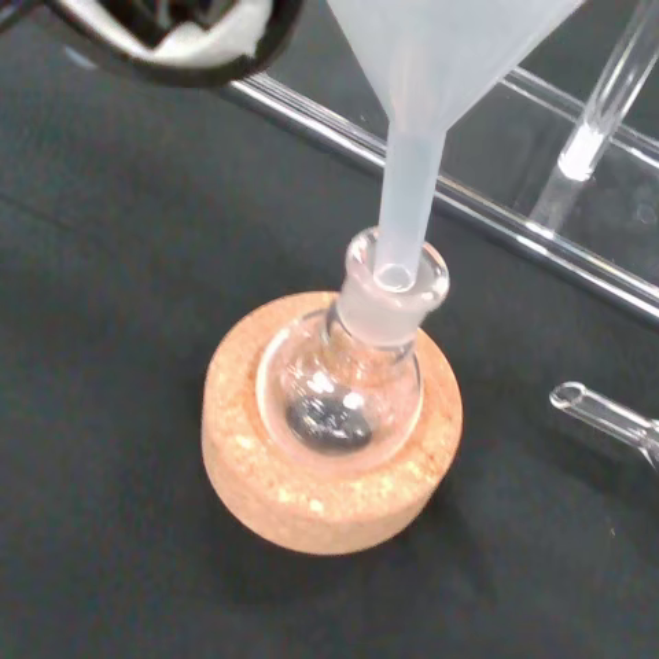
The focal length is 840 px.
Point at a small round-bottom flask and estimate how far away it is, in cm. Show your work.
Pixel: (339, 394)
Opposite edges: (278, 333), (418, 368)
Size in the image = √((418 - 278)² + (368 - 333)²) = 144 px
Actual size ≈ 4.2 cm
Distance from the camera = focal length × actual size / size in the image = 840 × 4.2 / 144 = 24.5 cm
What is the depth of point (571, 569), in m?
0.276
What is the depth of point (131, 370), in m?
0.270
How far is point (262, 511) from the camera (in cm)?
23.8
